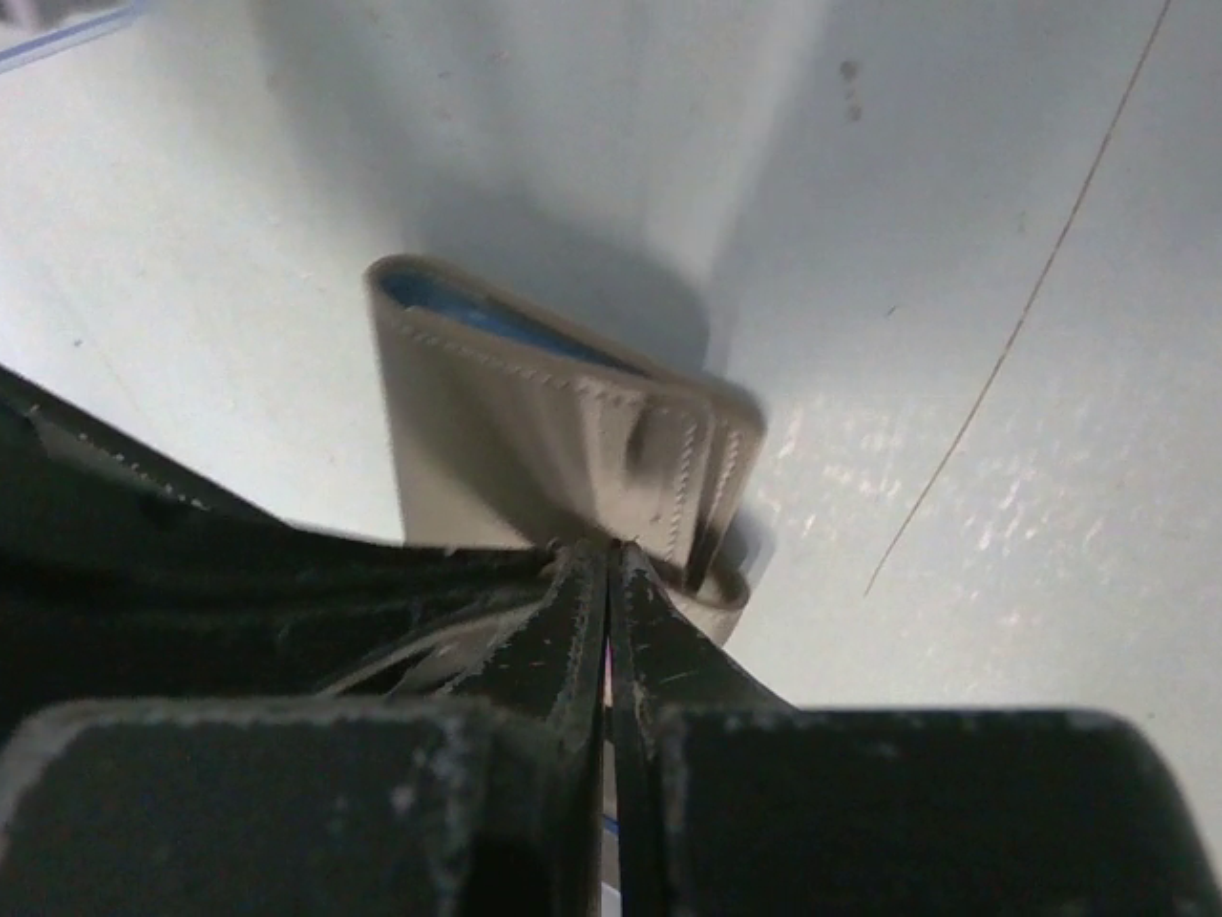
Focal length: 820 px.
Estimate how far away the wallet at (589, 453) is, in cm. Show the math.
Physical span ≈ 7.2 cm
Edge pixels: (384, 387), (738, 501)
Apparent span = √((738 − 384)² + (501 − 387)²) = 372 px
Distance = focal length × physical span ÷ apparent span = 820 × 7.2 ÷ 372 = 15.9 cm
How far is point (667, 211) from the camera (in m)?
0.127
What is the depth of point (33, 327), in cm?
28.5
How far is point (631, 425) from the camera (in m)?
0.146
